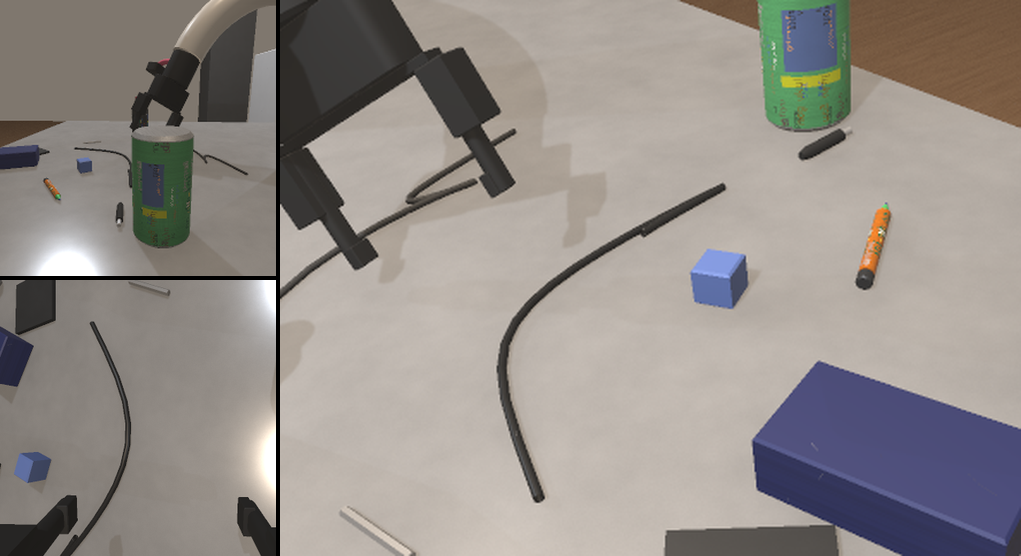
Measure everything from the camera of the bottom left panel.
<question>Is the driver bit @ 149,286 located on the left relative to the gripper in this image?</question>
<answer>Yes</answer>
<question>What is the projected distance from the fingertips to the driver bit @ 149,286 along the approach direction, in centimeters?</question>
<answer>~8.9 centimeters</answer>
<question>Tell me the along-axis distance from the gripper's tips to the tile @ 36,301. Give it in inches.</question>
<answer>~6.3 inches</answer>
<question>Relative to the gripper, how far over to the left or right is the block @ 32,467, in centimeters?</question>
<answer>Left by 13.5 centimeters</answer>
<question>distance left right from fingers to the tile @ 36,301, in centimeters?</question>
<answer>Left by 16.1 centimeters</answer>
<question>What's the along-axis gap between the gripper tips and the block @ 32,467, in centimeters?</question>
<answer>~8.8 centimeters</answer>
